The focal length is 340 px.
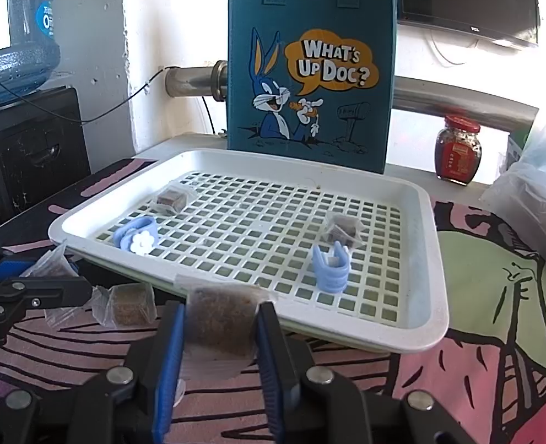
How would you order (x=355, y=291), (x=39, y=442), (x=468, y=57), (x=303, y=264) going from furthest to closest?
(x=468, y=57)
(x=303, y=264)
(x=355, y=291)
(x=39, y=442)

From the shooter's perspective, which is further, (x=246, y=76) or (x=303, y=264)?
(x=246, y=76)

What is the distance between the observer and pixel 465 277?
0.898 feet

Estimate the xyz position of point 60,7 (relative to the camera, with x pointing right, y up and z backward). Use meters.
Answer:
(-0.387, 0.420, -0.457)

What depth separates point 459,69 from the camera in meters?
1.293

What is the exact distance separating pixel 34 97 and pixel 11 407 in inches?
21.33

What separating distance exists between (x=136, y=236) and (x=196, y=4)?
650 millimetres

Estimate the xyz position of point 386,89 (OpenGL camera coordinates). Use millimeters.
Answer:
(165, 184, -433)

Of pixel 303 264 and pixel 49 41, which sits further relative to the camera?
pixel 49 41

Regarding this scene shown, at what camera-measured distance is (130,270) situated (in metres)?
0.211

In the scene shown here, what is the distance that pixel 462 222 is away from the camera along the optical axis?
36.0 centimetres

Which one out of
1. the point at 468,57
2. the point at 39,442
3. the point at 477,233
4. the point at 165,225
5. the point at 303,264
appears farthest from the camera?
the point at 468,57

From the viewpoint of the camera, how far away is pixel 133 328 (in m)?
0.208

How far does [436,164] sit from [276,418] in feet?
1.759

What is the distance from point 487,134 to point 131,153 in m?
1.545

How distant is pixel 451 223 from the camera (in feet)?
1.172

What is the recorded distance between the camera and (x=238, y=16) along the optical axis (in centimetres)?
44.3

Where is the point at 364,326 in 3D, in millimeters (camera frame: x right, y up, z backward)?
(52, -57, -176)

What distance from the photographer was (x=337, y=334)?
17.4cm

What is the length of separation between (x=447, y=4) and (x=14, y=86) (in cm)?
158.7

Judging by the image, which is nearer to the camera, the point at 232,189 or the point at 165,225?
the point at 165,225

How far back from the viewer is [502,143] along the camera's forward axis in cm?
134.6

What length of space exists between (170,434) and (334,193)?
1.017ft
